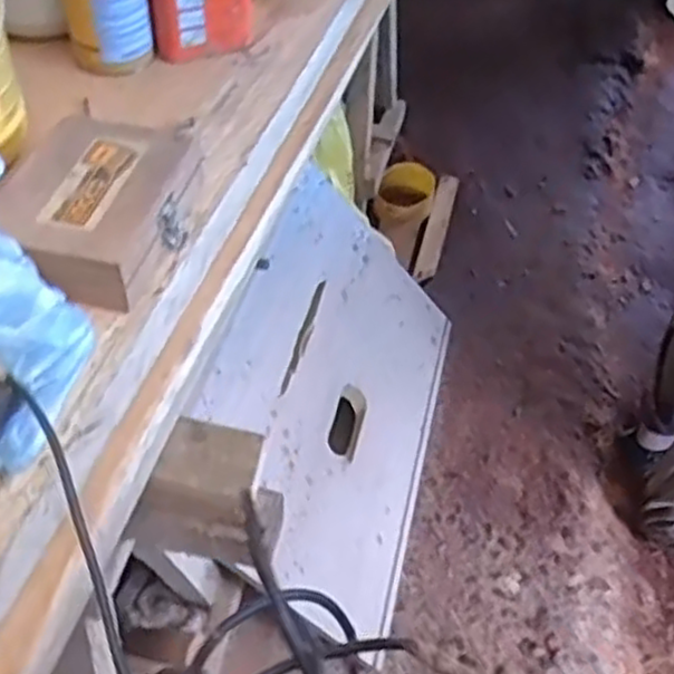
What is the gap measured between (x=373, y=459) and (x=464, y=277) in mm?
603

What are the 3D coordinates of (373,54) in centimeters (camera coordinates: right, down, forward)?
(7.8, -61.1, 176.1)

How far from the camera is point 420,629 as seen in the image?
1.427 m

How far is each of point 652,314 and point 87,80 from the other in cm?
155.4

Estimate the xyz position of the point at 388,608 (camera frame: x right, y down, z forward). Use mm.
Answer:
(89, 465, 1433)

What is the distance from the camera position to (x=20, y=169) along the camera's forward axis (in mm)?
651

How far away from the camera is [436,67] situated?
7.112ft

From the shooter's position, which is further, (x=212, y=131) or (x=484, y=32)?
(x=484, y=32)

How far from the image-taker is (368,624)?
1.376m

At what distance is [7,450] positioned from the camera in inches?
21.15

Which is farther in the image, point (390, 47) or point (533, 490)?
point (390, 47)

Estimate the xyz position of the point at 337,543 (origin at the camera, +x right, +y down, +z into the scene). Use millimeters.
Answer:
(1, 341, 1376)

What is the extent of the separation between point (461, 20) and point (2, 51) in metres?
1.758

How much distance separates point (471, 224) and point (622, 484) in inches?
28.17

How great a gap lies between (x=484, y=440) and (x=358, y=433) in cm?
29.7

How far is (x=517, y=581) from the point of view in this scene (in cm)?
147.3

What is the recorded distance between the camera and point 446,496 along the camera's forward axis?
1576 millimetres

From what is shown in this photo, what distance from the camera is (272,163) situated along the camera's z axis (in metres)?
0.816

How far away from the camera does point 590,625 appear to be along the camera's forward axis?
1.449 meters

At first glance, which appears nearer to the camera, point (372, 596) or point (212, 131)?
point (212, 131)

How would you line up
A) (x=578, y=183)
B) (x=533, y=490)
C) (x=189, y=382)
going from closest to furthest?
1. (x=189, y=382)
2. (x=533, y=490)
3. (x=578, y=183)

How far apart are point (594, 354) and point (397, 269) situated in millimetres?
485

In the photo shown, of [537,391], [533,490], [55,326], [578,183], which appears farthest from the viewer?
[578,183]
